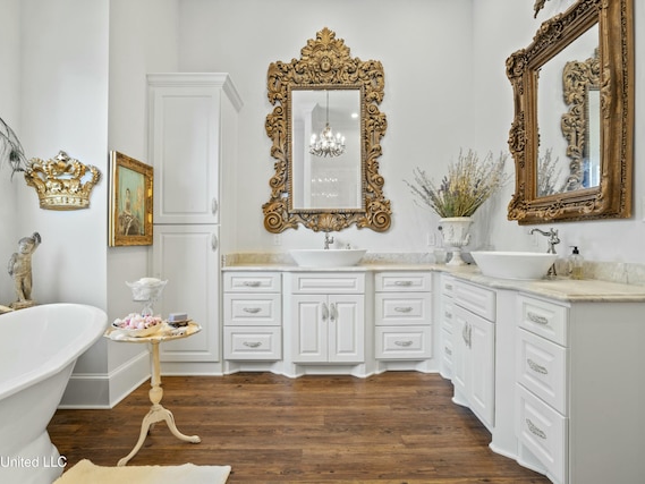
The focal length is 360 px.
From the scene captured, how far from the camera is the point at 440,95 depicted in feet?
11.9

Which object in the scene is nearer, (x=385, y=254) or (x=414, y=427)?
(x=414, y=427)

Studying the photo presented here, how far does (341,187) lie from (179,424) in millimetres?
2403

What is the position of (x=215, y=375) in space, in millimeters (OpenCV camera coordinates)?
(-901, 1134, 3057)

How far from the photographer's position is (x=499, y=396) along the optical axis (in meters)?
1.90

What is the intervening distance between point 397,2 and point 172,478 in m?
4.28

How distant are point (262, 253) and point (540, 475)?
2694mm

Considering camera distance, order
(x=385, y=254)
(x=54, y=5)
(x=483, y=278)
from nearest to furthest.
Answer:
1. (x=483, y=278)
2. (x=54, y=5)
3. (x=385, y=254)

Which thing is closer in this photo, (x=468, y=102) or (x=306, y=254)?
(x=306, y=254)

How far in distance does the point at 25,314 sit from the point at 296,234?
2147mm

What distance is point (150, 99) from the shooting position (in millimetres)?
3031

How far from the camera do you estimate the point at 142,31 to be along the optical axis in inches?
115

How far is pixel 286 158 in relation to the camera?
11.8ft

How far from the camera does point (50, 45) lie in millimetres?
2507

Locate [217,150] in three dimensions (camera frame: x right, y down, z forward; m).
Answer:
(-0.90, -0.78, 3.07)

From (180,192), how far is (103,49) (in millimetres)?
1110

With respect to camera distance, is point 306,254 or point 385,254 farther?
point 385,254

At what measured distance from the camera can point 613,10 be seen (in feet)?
5.97

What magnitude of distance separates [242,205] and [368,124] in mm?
1516

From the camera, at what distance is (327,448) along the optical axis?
77.2 inches

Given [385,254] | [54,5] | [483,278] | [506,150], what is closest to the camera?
[483,278]

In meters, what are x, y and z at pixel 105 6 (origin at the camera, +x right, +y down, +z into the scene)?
(-1.48, -1.62, 2.48)

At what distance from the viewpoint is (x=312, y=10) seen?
3.62 meters
